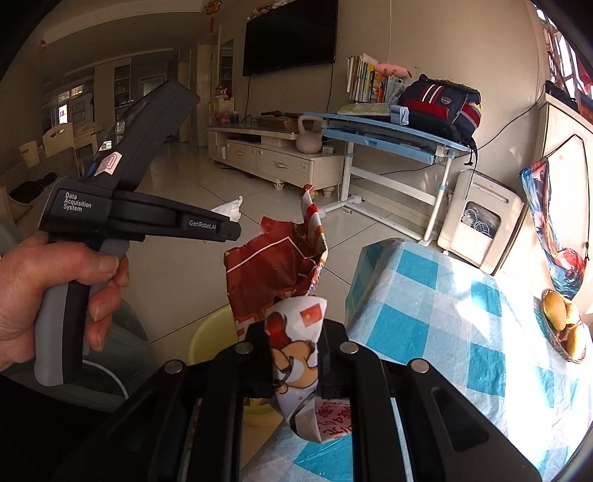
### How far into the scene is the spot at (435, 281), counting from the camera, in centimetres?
Around 24.3 centimetres.

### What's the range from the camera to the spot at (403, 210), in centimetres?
The spot at (403, 210) sits about 136.1 centimetres away.

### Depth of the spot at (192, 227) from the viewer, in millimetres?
Maybe 118 millimetres.

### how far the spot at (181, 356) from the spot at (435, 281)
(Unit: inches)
The distance is about 26.0 inches.

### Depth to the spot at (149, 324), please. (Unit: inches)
The depth is 24.8 inches.

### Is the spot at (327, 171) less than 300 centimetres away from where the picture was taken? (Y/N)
Y.

